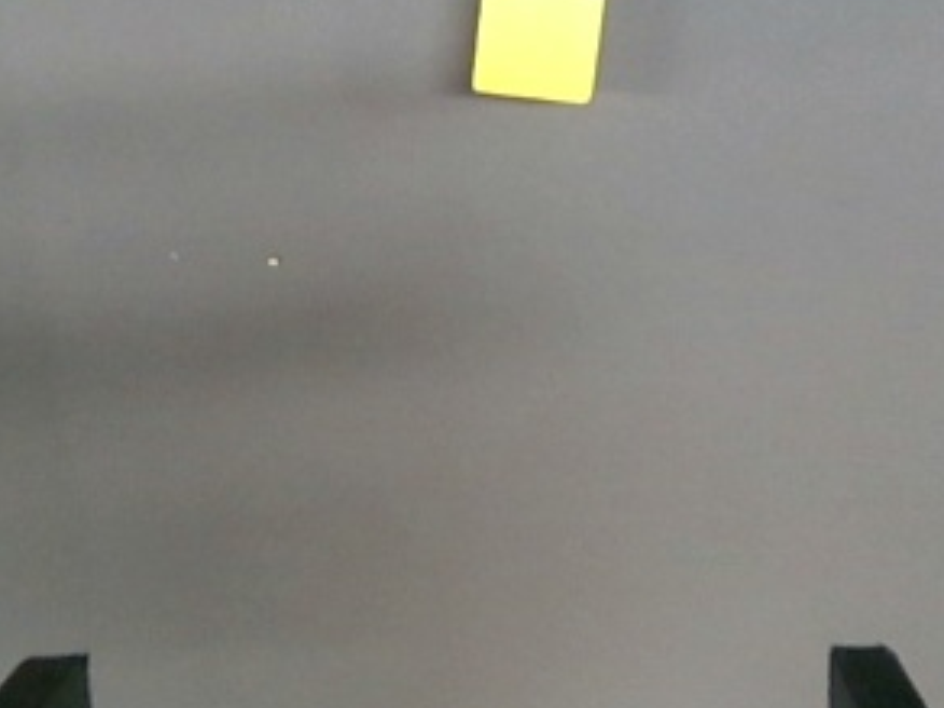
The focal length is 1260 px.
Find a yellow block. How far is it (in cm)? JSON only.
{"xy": [541, 21], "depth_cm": 50.4}
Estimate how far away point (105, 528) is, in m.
0.603
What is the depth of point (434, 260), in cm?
57.5
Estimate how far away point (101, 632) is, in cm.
61.5
